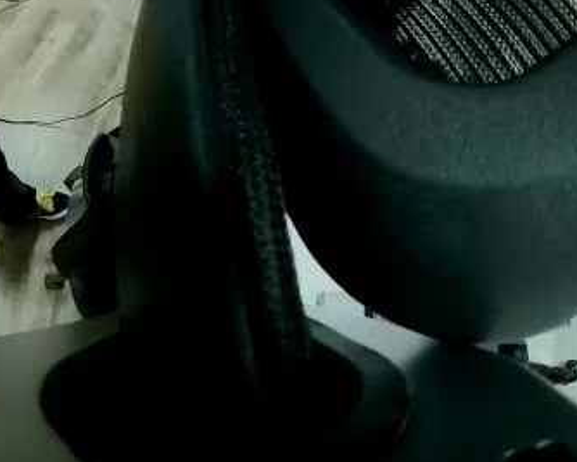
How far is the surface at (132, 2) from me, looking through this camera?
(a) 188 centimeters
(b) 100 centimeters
b
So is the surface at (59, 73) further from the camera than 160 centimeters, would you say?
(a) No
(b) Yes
a
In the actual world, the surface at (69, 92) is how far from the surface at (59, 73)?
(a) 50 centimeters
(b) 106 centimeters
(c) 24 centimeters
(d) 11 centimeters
d
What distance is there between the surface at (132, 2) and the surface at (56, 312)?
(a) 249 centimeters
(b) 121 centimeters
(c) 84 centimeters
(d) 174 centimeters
d
